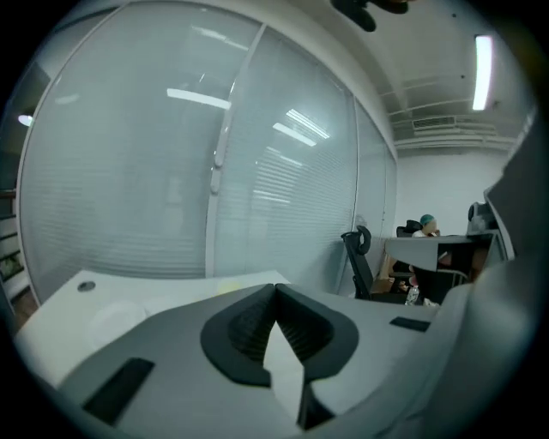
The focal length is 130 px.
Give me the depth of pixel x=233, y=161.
About 0.463 m from the camera.
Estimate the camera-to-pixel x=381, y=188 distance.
About 1.361 m.
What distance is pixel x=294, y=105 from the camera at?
The depth is 0.570 m.
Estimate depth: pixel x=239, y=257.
About 0.522 m.
